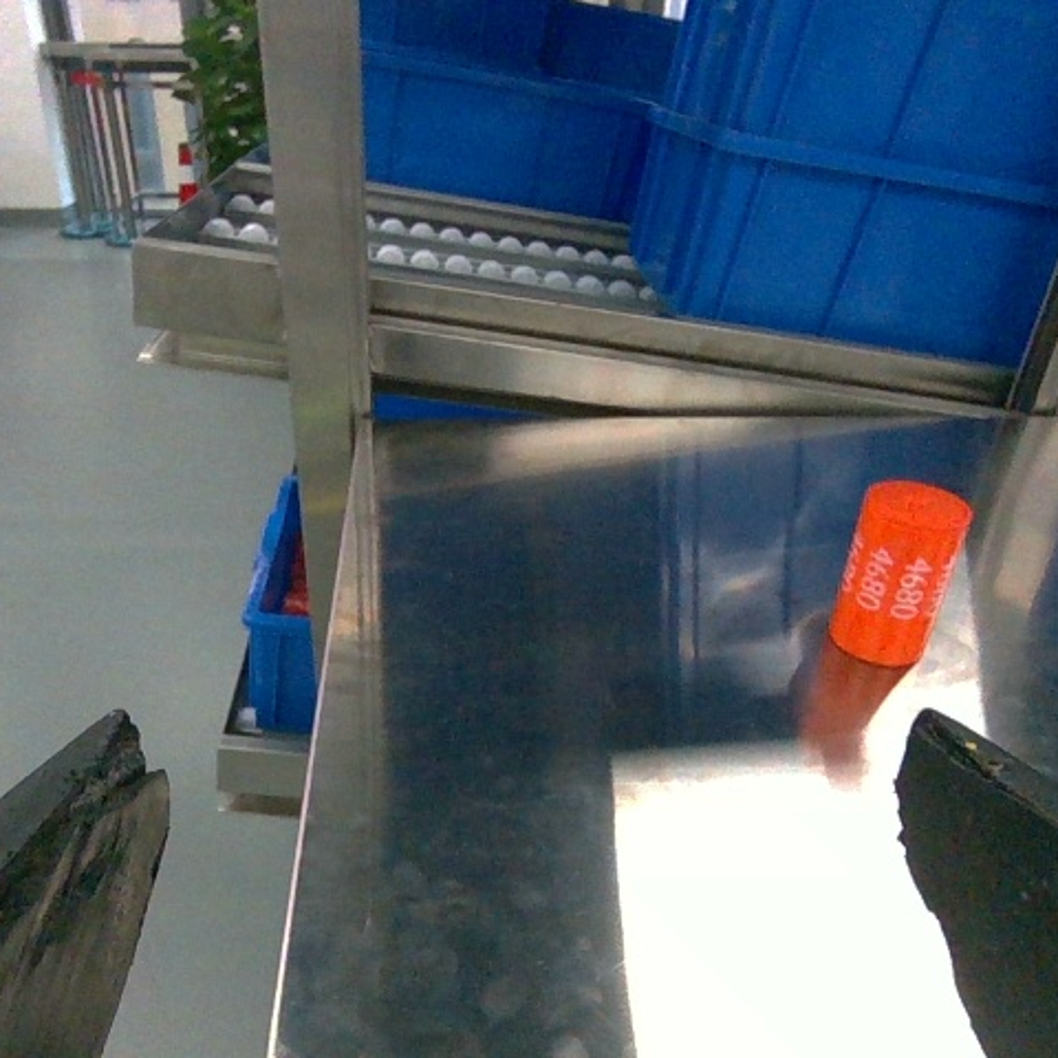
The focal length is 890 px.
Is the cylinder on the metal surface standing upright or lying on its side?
Standing upright

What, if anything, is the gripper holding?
The gripper is not holding anything.

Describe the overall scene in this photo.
Two dark gripper fingers reach in over a shiny metal work surface, where an orange cylinder with white printing stands. Behind it, large blue plastic bins rest on a metal rack with rows of white rollers. A grey floor, a smaller blue bin and a green plant can be seen to the left.

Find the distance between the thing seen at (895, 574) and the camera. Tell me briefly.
Close to 427 mm.

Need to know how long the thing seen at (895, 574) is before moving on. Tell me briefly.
Around 96 mm long.

